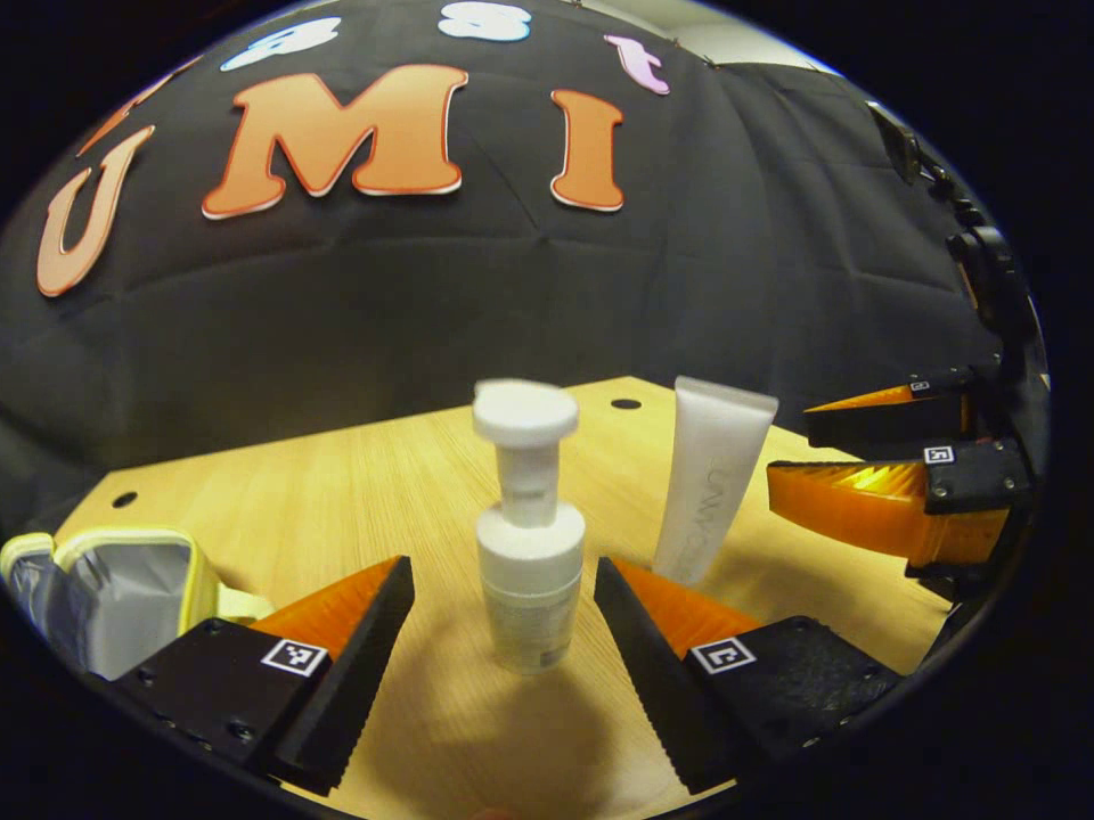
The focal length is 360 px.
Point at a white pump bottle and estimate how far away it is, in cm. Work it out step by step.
Position in the image: (529, 535)
Opposite edges: (476, 526), (585, 524)
Size in the image = sqrt((585 - 476)**2 + (526 - 524)**2) = 109 px
Actual size ~ 4.0 cm
Depth = focal length * actual size / size in the image = 360 * 4.0 / 109 = 13.2 cm
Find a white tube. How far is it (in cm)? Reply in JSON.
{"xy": [711, 478], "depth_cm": 18.1}
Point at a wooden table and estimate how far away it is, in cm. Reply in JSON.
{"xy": [321, 501], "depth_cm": 38.6}
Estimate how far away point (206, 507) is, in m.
0.353
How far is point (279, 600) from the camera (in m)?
0.234
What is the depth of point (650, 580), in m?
0.117
